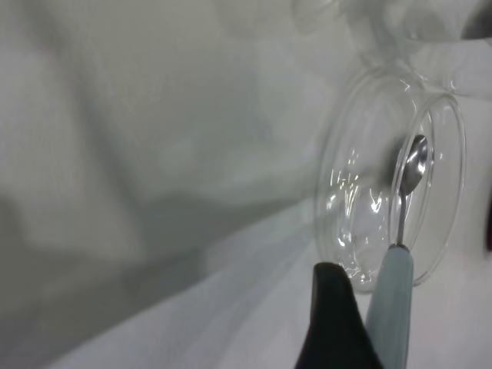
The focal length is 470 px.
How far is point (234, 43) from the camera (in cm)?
12.8
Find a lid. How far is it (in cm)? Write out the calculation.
Position in the image: (387, 108)
Opposite edges: (365, 291), (412, 77)
Apparent span = √((412 - 365)² + (291 - 77)²) = 219 px
Real span ≈ 10.1 cm
Distance from the camera = focal length · real span / apparent span = 470 · 10.1 / 219 = 21.7 cm
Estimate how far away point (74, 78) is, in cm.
9.5
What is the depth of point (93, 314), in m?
0.109
